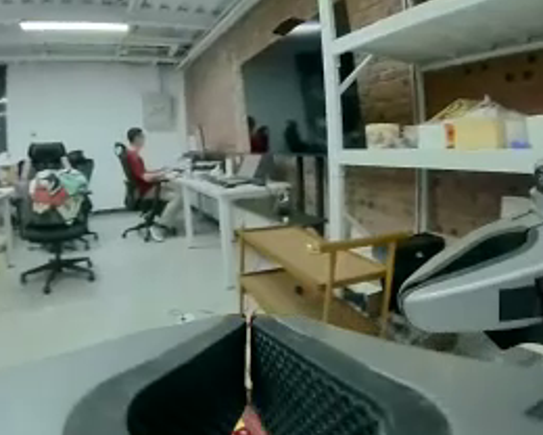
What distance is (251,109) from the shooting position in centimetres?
229.1

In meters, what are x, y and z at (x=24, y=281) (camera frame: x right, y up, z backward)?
(-2.136, -0.634, -2.345)

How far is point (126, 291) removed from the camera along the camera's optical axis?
7.786 ft

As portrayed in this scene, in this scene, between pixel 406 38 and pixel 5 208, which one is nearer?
pixel 406 38

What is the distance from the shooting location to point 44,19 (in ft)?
8.673

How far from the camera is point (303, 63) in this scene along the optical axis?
5.215 feet

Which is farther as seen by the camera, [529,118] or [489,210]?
[489,210]

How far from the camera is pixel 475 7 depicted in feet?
2.159

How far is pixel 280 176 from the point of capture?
2860 mm

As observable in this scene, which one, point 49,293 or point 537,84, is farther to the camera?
point 49,293

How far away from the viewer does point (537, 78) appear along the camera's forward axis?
101.3cm

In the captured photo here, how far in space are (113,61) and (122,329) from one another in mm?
4826

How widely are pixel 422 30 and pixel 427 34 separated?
0.068 meters

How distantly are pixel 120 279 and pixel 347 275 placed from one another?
89.85 inches

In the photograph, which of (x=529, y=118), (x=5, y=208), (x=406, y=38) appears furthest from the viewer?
(x=5, y=208)

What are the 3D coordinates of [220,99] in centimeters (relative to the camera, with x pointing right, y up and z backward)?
(-66.0, 152.5, -387.3)

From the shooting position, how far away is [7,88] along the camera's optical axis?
157.45 inches

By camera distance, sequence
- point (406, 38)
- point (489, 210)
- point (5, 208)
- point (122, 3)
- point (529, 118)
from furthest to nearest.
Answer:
point (122, 3), point (5, 208), point (489, 210), point (406, 38), point (529, 118)

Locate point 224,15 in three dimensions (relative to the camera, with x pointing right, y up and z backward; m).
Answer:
(-0.565, 2.487, -3.395)

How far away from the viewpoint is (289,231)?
1.484 meters

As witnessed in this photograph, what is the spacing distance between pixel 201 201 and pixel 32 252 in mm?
2493

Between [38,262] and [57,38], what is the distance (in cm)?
318.2

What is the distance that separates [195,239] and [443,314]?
3739 mm
